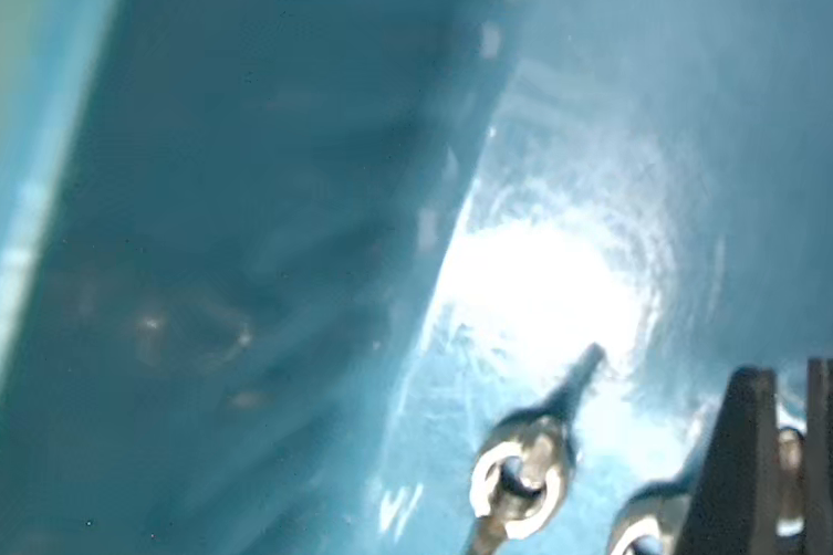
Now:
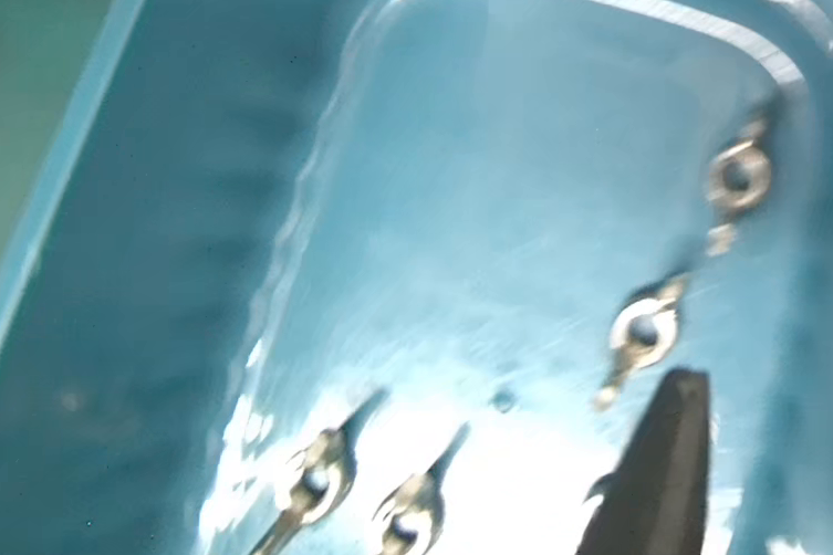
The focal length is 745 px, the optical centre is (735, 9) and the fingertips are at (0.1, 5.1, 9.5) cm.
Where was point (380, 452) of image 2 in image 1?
[613, 444]
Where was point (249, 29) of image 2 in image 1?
out of view
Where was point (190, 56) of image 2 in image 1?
out of view
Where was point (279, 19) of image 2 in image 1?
out of view
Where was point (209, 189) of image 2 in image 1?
[355, 36]
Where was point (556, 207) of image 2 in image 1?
out of view
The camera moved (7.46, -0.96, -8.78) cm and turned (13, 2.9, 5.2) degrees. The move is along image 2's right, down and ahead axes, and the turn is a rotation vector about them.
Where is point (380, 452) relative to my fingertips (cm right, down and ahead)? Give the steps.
Match in image 1: (613, 444)
Lens distortion: small
With the camera's turn undone = (613, 444) rotated by (-13, -2.9, -5.2) degrees = (604, 730)
Shift in y = 730 - 452 = 278 px
Pixels from centre = 730 - 9 = 721 px
Depth = (focal length * move down - pixels from centre * move ahead) / shift = (745 * (-0.96) - 721 * (-8.78)) / 278 = (-715.2 - (-6330.38)) / 278 = 5615.18 / 278 = 20.2 cm
Right of the camera: about -9.7 cm
Down from the camera: about 11.2 cm
From the fingertips = (right, down, depth) - fingertips = (-9.7, 11.2, 20.2) - (0.1, 5.1, 9.5) = (-9.8, 6.1, 10.7) cm
Is that point where the fingertips would close? no
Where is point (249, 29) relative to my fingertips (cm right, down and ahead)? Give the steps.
Match in image 1: out of view, so can't triangulate
Depth by eye: about 18.1 cm
Right of the camera = (x - centre x) * depth / focal length = (249 - 735) * 18.1 / 745 = -11.8 cm
Down from the camera = (y - centre y) * depth / focal length = (29 - 9) * 18.1 / 745 = 0.5 cm
From the fingertips = (right, down, depth) - fingertips = (-11.8, 0.5, 18.1) - (0.1, 5.1, 9.5) = (-11.9, -4.6, 8.6) cm
Is that point where the fingertips would close? no
